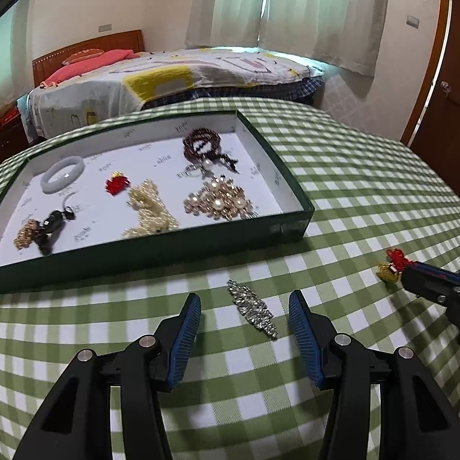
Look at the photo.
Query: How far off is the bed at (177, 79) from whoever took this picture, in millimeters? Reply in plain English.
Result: The z-distance from the camera to the bed at (177, 79) is 474 millimeters.
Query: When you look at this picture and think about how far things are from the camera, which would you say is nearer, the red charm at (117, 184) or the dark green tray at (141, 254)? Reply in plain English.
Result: Of the red charm at (117, 184) and the dark green tray at (141, 254), the lower depth value goes to the dark green tray.
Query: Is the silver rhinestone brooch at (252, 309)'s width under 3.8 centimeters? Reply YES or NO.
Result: YES.
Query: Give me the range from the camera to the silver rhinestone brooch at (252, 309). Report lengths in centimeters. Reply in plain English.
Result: In camera coordinates, the silver rhinestone brooch at (252, 309) has a depth of 13.2 centimeters.
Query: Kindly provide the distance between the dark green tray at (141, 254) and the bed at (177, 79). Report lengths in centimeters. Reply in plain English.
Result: The distance from the dark green tray at (141, 254) to the bed at (177, 79) is 58.8 centimeters.
